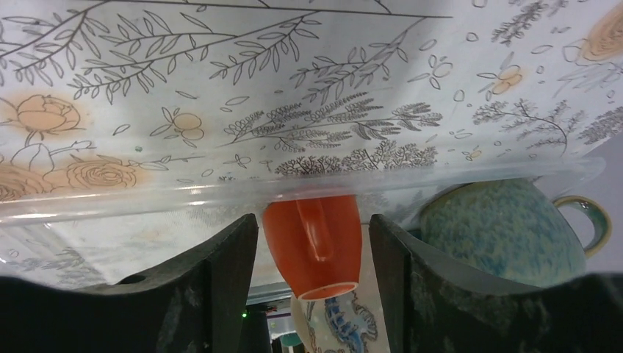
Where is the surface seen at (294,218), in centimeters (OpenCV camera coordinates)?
(-1.1, 2.1, 17.7)

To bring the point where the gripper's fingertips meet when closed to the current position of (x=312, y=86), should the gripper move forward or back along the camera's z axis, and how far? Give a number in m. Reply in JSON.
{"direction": "back", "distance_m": 0.026}

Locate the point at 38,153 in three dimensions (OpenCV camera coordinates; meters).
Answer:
(-0.105, -0.010, 0.120)

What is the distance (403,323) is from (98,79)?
0.12m

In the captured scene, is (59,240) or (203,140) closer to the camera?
(203,140)

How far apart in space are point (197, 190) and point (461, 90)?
139 mm

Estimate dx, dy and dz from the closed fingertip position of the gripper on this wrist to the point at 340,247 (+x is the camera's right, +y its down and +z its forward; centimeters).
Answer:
(1.5, 1.8, 2.4)

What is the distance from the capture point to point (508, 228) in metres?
0.21

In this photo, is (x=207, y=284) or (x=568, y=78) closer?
(x=207, y=284)

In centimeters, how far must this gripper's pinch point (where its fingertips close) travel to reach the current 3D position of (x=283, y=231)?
3.7

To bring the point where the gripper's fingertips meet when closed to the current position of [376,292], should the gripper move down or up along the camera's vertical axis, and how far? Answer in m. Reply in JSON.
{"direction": "down", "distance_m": 0.066}

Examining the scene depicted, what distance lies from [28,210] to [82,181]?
0.119 ft

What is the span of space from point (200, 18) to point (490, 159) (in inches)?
8.00

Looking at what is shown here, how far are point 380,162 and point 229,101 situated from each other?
0.324 ft

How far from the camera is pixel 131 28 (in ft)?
0.29

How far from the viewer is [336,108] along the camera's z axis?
0.450 feet

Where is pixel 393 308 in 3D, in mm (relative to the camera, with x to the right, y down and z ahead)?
(26, 43, 105)

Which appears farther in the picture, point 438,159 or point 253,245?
point 438,159

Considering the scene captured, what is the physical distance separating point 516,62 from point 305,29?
0.325 ft

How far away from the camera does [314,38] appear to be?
105 millimetres

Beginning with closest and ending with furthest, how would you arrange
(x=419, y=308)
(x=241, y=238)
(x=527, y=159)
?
(x=419, y=308)
(x=241, y=238)
(x=527, y=159)

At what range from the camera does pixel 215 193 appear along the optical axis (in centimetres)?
17.3

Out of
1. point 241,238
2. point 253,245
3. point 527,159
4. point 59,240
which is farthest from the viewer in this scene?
point 527,159

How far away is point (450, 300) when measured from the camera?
61 mm

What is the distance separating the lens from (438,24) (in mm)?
111

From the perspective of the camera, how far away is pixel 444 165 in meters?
0.21

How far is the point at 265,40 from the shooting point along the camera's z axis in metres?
0.10
